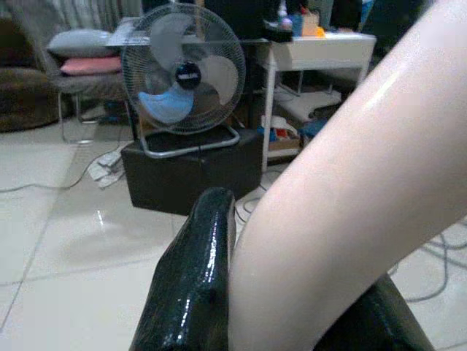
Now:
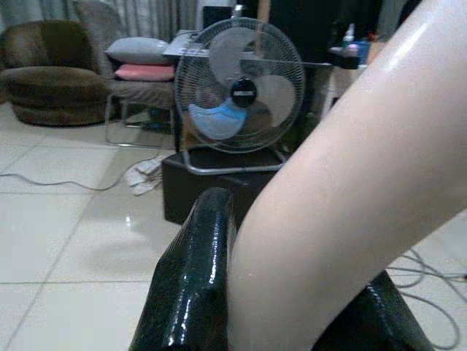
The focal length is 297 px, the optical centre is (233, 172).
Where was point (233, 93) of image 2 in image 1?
[179, 77]
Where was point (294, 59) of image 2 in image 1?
[231, 38]
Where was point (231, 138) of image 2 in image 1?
[183, 120]
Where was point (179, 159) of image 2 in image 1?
[137, 146]
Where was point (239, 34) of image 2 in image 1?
[177, 19]
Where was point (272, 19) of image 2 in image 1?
[207, 1]
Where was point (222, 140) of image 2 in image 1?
[176, 123]
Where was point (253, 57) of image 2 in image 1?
[194, 40]
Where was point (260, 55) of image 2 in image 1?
[202, 38]
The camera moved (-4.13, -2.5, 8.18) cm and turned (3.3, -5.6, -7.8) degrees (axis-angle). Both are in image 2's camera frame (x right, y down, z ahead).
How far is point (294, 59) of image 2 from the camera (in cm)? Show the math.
Match in image 1: (231, 38)
Lens distortion: small
With the camera's turn undone = (231, 38) rotated by (-3.3, 5.6, 7.8) degrees = (277, 60)
Parallax in x = 277 − 294 = -17 px
Pixels from centre = 277 − 233 = 44 px
Depth = (focal length × move right − pixels from centre × move ahead) / parallax = (297 × (-4.13) − 44 × 8.18) / (-17) = (-1226.61 − 359.92) / (-17) = -1586.53 / (-17) = 93.3 cm
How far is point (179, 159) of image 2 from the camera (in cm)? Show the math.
Match in image 1: (137, 146)
Lens distortion: small
With the camera's turn undone = (137, 146) rotated by (-3.3, 5.6, 7.8) degrees = (172, 153)
Parallax in x = 172 − 179 = -7 px, too small to triangulate
Depth by eye ≈ 106.3 cm
